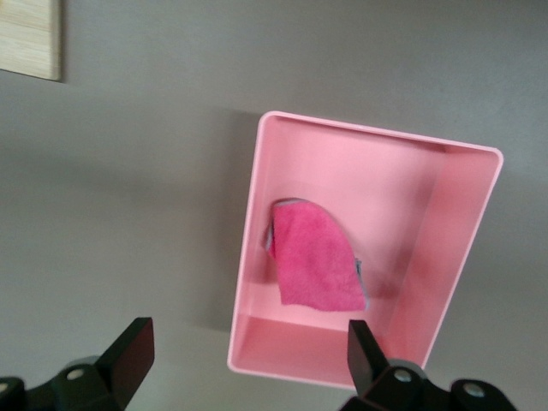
wrist-cam end effector alignment to the wooden board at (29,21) (cm): left by 26.9 / up by 24.5
the salmon-pink bin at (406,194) height off gripper centerline, wrist view (cm): up by 4.4
the crimson-pink cloth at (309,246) observed depth (cm): 42.4
the crimson-pink cloth left-right offset from the fingertips (cm): right by 5.6
the salmon-pink bin observed depth (cm): 43.7
